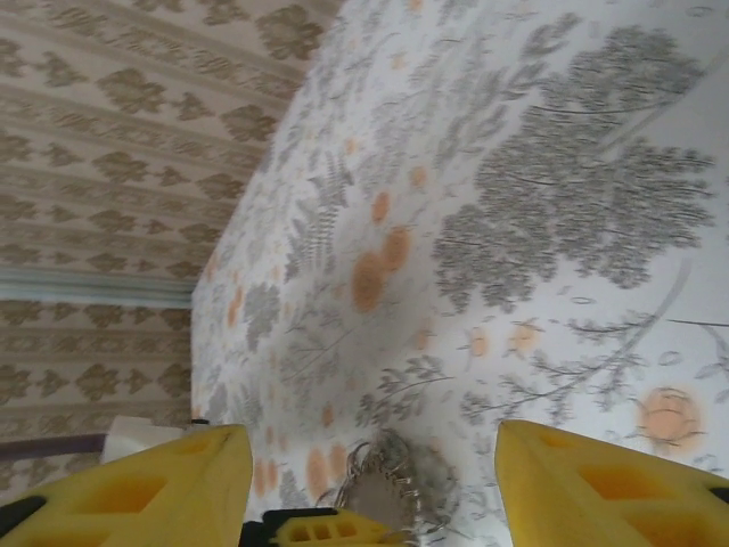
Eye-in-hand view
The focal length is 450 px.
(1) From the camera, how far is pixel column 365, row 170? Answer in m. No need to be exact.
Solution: 0.35 m
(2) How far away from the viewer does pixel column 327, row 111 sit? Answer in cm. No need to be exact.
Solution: 43 cm
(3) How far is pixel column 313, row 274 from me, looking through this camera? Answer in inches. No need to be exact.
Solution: 16 in
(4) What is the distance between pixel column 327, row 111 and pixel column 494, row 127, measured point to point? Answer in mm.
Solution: 229 mm
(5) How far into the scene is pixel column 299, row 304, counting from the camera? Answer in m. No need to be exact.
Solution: 0.44 m
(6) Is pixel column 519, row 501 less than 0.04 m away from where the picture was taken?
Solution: no
